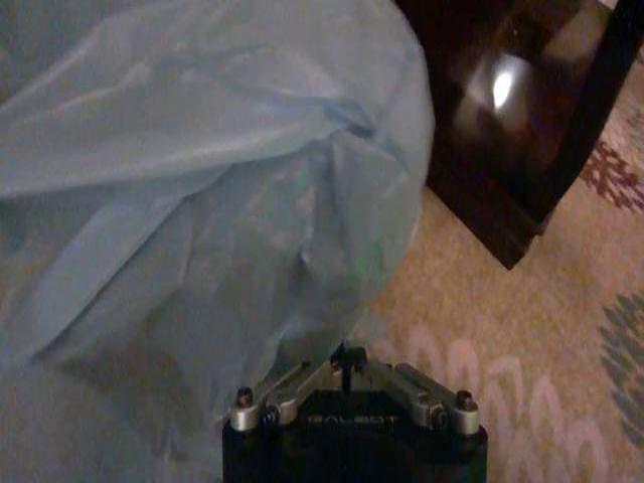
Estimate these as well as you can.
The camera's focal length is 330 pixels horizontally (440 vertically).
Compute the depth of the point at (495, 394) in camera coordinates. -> I'd estimate 41.0 centimetres.
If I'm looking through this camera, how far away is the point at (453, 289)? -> 47.1 centimetres.
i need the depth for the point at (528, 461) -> It's about 38.2 centimetres away.
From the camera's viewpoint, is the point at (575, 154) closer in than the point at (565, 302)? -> Yes.
